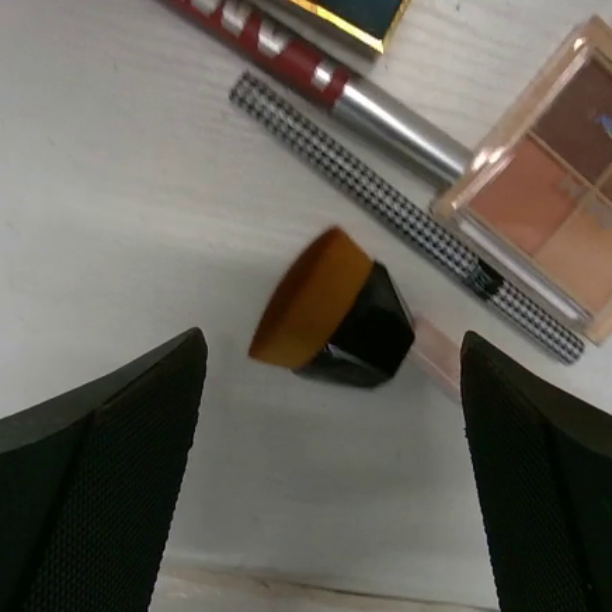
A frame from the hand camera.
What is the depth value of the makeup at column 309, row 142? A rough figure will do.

The makeup at column 309, row 142 has a depth from the camera of 153mm.

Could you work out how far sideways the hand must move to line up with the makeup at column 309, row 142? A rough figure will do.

To be in line with the makeup at column 309, row 142, the fingertips should slide 7mm left.

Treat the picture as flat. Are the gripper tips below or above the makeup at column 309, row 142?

The gripper tips appear below the makeup at column 309, row 142 in the picture.

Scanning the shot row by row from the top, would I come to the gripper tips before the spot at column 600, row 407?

Yes.

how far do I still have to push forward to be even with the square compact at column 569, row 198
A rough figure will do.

The gripper's remaining advance to be level with the square compact at column 569, row 198 is 37mm.

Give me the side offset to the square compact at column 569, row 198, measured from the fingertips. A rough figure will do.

The horizontal offset in the image from the tool tip to the square compact at column 569, row 198 is 67mm right.

